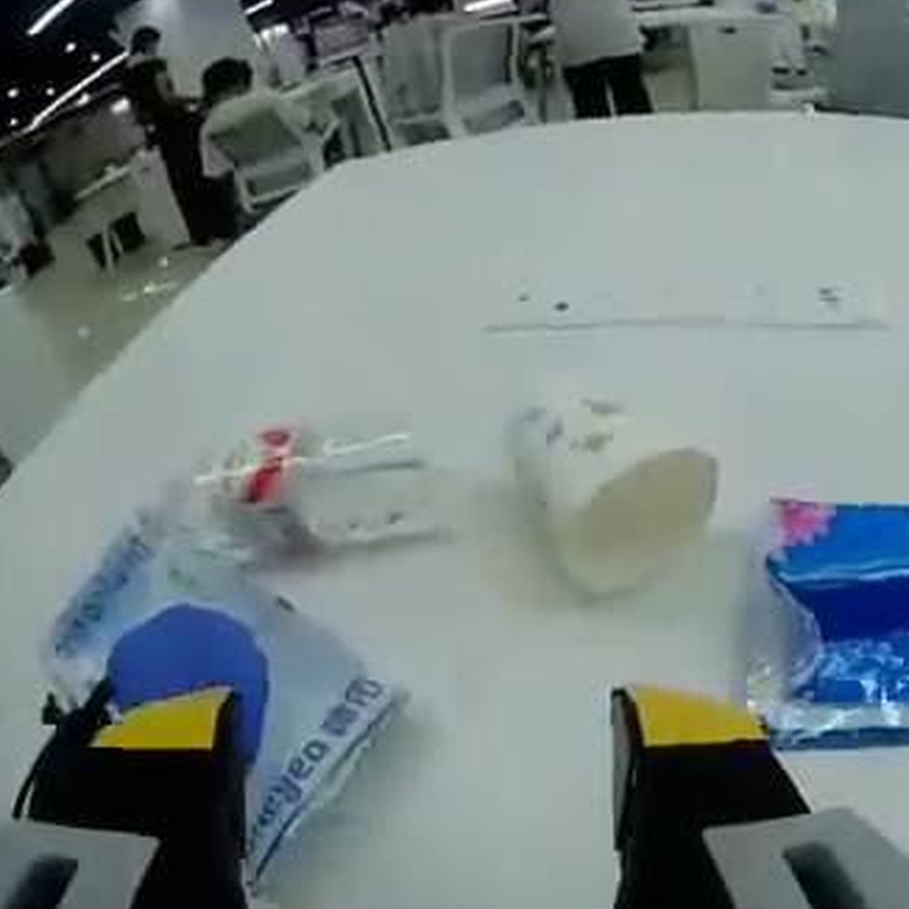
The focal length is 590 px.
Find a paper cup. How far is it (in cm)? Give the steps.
Position in the image: (625, 497)
Opposite edges: (540, 518), (689, 447)
Apparent size = sqrt((689 - 540)**2 + (518 - 447)**2) = 165 px
Actual size ~ 6.3 cm
Distance = focal length * actual size / apparent size = 590 * 6.3 / 165 = 22.5 cm
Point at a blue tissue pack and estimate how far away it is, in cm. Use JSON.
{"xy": [904, 612], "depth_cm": 15.5}
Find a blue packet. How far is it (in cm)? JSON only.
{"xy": [174, 623], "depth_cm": 27.4}
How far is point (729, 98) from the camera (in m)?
2.161
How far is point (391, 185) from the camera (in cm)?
77.5
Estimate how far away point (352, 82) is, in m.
3.030
